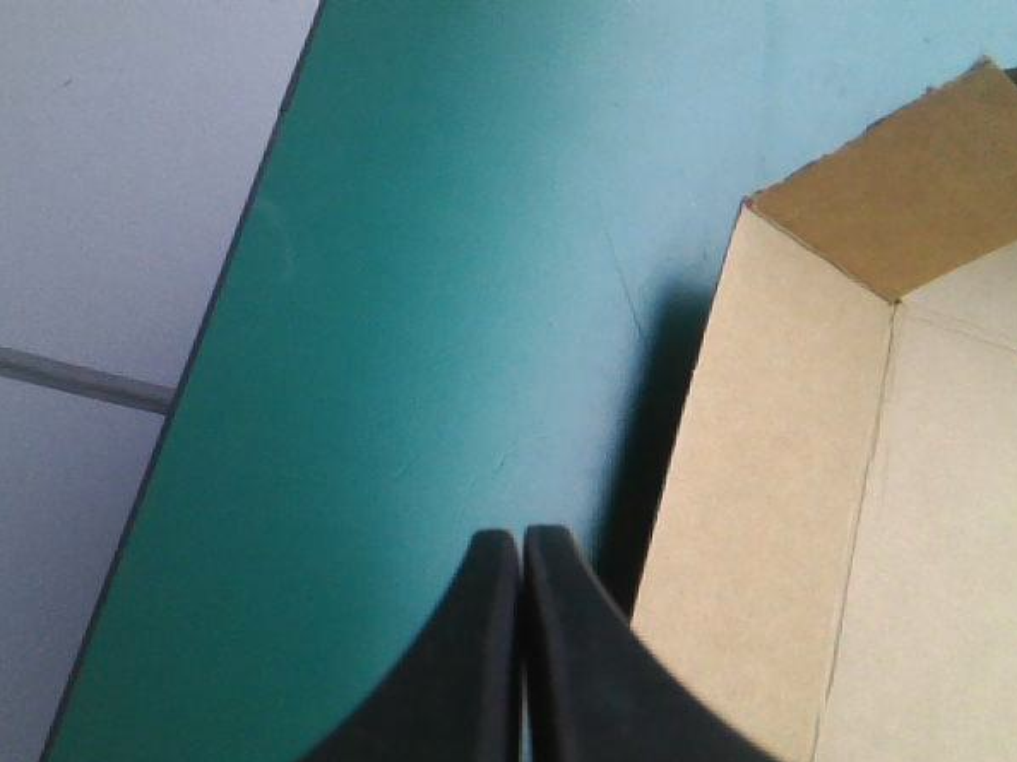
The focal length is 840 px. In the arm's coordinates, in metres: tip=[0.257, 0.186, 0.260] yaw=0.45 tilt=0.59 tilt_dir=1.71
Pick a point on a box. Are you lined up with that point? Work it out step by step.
Box: pixel (855, 581)
Spot straight below the gripper: (410, 560)
Offset right in the picture ≈ 0.178 m
Offset up in the picture ≈ -0.014 m
Picture right, in the arm's axes = (cos(yaw), sin(yaw)) = (cos(0.45), sin(0.45)) = (0.900, 0.435)
Picture up, in the arm's axes = (-sin(yaw), cos(yaw)) = (-0.435, 0.900)
Move = offset right × picture right + offset up × picture up = 0.178 × (0.900, 0.435) + (-0.014) × (-0.435, 0.900) = (0.166, 0.065) m
Target = tip + move = (0.257, 0.186) + (0.166, 0.065) = (0.423, 0.251) m
Distance to move = √(0.166² + 0.065²) = 0.178 m
Lined up (within 0.02 m)? 0.178 ≥ 0.02, so no
